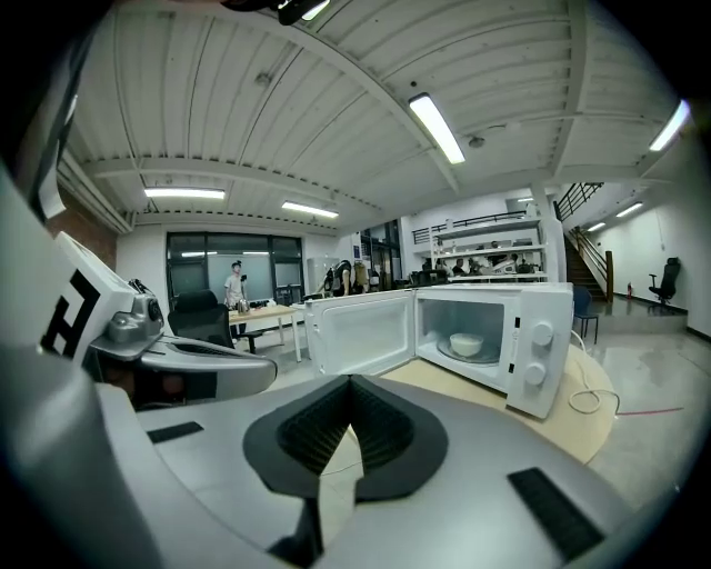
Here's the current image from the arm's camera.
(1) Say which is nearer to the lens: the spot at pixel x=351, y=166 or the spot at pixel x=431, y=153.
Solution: The spot at pixel x=431, y=153 is nearer the lens.
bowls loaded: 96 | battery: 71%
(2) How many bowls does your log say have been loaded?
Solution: 96 bowls
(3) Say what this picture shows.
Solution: It shows a wide fisheye view past a grey and black gripper towards an open white microwave in a spacious room.
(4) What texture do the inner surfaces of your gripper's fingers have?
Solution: They are black with a ridged, grid-like texture.
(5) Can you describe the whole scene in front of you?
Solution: I'm in a large indoor workspace with a ribbed white ceiling and strip lights. Close in front of my gripper is a white microwave with its door open and a bowl inside, sitting on a light-coloured table. Further back there are chairs, a desk, a person standing by a window, shelving and a staircase.
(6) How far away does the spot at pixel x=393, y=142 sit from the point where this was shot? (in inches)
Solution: 70.6 inches from the camera.
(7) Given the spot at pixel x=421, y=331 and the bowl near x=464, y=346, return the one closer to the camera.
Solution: The bowl near x=464, y=346 is closest.
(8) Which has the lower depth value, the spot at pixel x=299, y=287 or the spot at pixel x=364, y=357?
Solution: I'd say the spot at pixel x=364, y=357.
